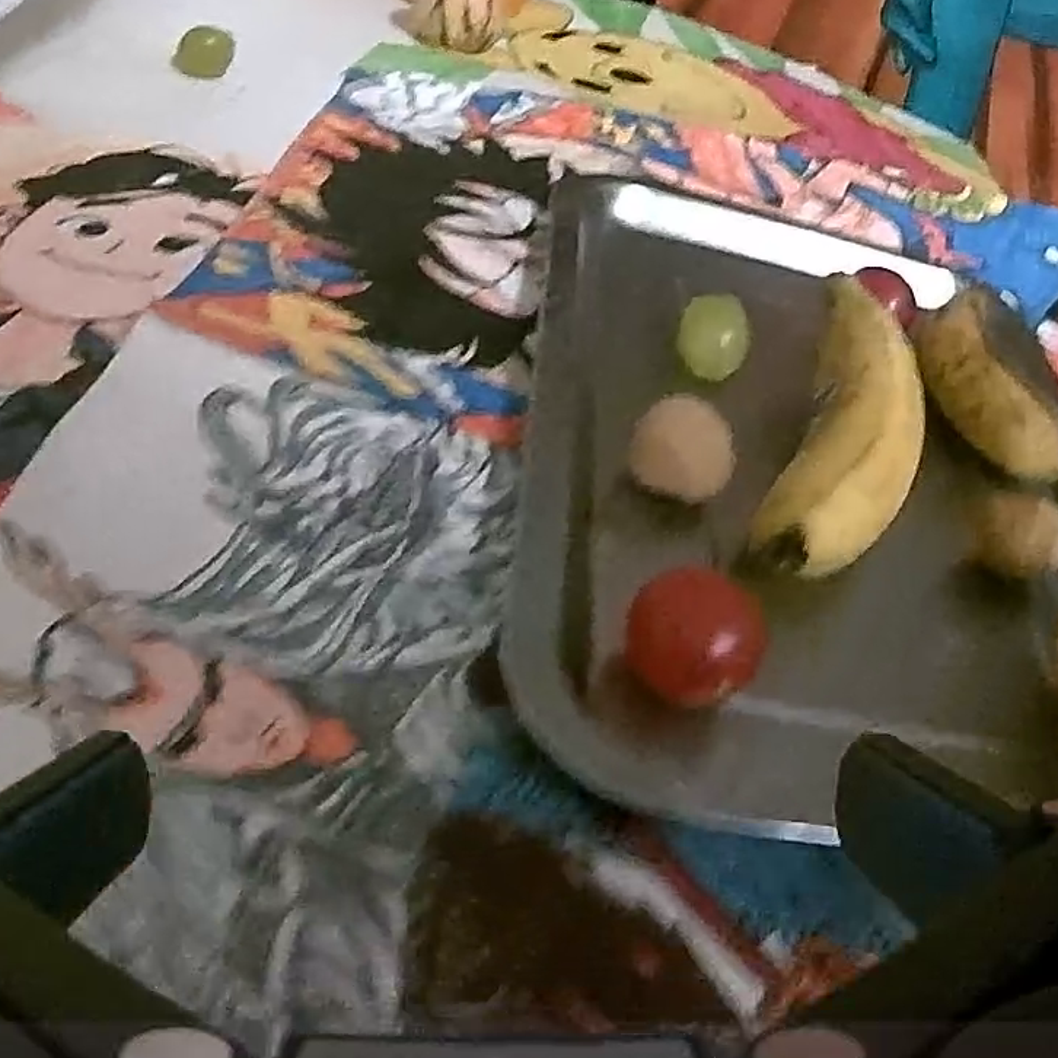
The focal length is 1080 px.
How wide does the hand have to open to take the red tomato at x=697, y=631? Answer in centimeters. Looks like 3 cm.
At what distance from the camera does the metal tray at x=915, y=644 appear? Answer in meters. Maybe 0.26 m.
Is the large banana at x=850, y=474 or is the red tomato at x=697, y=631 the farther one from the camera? The large banana is further.
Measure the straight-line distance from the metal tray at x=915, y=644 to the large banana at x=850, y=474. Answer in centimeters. I'd say 5 cm.
